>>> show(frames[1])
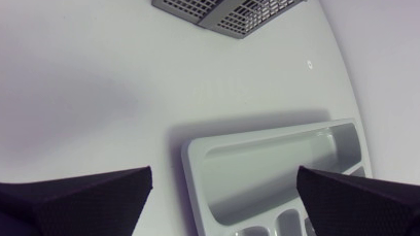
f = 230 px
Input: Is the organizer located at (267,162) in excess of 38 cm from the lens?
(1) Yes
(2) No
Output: 2
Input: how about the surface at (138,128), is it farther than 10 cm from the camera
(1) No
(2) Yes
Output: 2
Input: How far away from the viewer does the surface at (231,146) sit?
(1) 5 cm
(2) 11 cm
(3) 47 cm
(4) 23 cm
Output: 4
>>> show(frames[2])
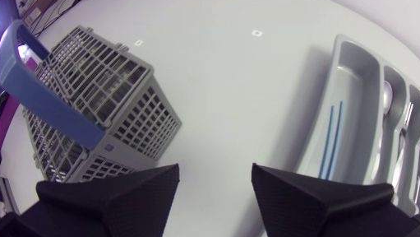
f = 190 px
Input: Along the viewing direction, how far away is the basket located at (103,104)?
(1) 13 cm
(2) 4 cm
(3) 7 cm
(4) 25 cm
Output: 1
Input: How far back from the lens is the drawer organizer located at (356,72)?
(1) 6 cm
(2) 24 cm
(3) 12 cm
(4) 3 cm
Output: 2
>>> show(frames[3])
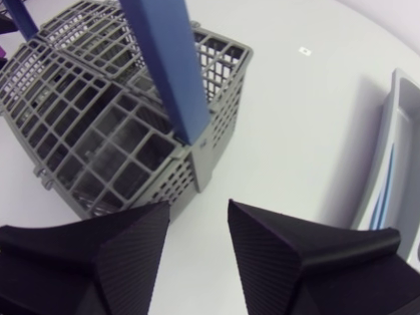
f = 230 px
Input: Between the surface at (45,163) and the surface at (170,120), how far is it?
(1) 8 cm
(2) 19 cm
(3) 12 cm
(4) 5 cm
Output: 1
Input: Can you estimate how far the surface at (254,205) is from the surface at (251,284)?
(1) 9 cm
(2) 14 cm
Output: 2
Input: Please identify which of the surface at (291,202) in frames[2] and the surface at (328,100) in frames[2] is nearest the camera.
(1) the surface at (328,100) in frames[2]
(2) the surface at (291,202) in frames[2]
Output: 2
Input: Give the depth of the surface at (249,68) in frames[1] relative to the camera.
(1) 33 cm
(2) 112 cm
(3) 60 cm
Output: 1
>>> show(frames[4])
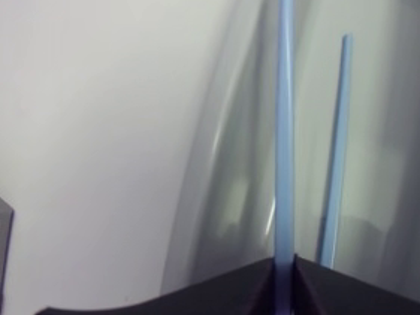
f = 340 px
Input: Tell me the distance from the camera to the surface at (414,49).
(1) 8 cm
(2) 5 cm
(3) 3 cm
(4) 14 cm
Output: 4
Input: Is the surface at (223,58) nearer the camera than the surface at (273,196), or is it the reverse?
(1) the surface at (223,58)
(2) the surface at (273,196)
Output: 1
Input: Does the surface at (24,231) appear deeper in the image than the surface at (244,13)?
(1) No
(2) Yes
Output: 2
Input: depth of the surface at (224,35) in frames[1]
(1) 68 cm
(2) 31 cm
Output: 2
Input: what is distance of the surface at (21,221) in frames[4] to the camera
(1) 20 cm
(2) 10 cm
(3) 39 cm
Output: 1
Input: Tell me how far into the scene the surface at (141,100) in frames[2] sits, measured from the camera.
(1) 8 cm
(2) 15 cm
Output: 2
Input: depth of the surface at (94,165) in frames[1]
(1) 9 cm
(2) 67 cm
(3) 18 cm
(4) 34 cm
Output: 3
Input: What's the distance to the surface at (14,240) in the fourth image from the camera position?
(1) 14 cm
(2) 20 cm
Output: 2
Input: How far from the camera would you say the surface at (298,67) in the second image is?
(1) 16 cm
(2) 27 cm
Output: 2
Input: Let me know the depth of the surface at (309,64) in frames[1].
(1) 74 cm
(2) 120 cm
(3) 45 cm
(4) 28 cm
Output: 3
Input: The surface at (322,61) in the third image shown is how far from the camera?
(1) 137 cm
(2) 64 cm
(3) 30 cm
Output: 3
